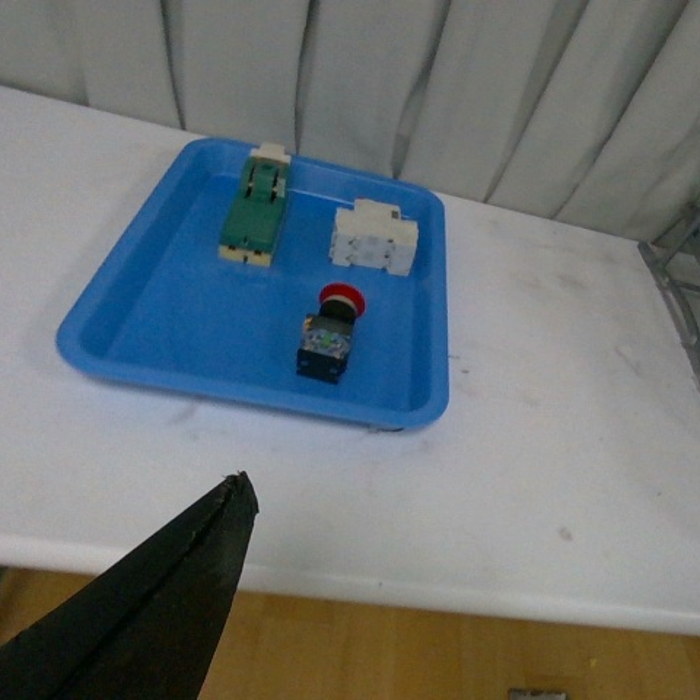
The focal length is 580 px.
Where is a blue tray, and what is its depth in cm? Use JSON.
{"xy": [174, 317], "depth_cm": 44.0}
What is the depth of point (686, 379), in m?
0.559
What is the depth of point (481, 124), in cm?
59.9
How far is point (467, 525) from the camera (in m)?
0.386
